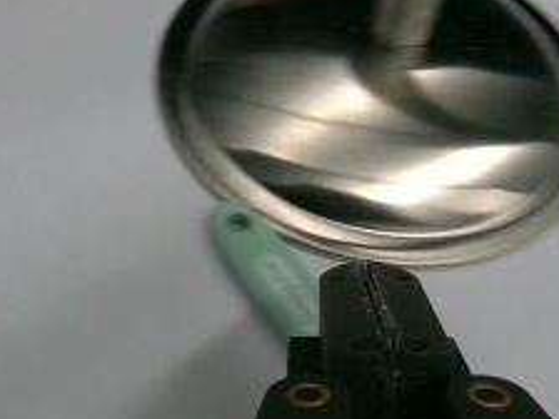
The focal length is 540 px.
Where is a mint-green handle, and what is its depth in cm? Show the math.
Location: (268, 268)
Edges: (243, 288), (294, 247)
Size in the image = sqrt((294 - 243)**2 + (288 - 247)**2) = 65 px
True size ~ 1.8 cm
Depth = focal length * true size / size in the image = 540 * 1.8 / 65 = 15.0 cm
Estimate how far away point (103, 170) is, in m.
0.16
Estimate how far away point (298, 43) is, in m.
0.18
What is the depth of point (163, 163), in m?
0.16
